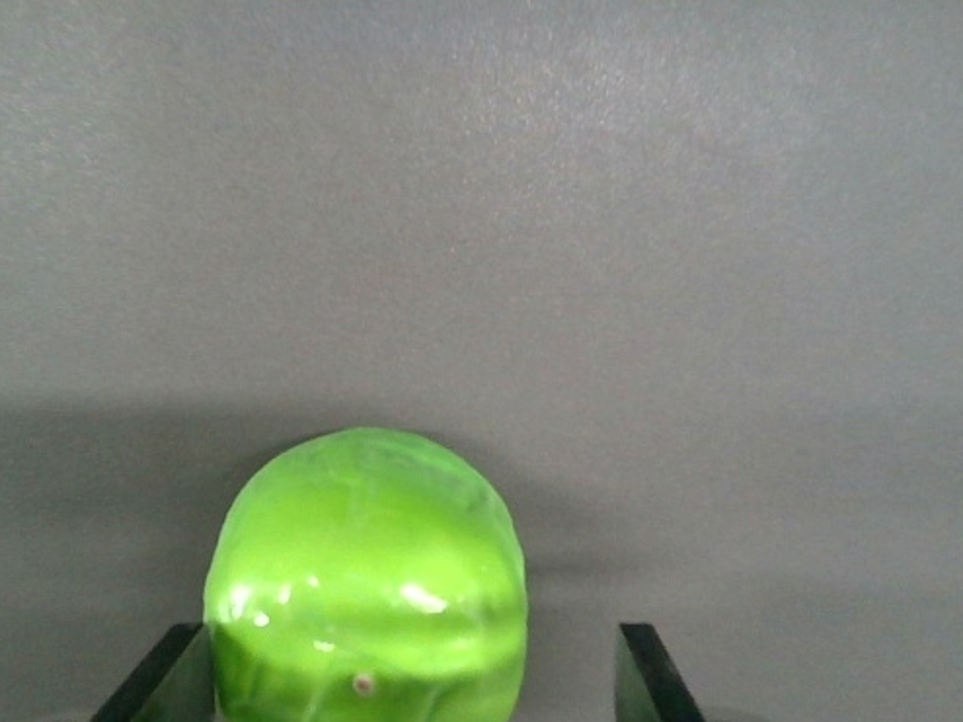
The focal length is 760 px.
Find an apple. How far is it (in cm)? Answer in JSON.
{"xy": [365, 601], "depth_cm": 13.9}
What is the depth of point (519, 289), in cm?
20.3
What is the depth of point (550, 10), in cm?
19.3
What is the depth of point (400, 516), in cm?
14.9
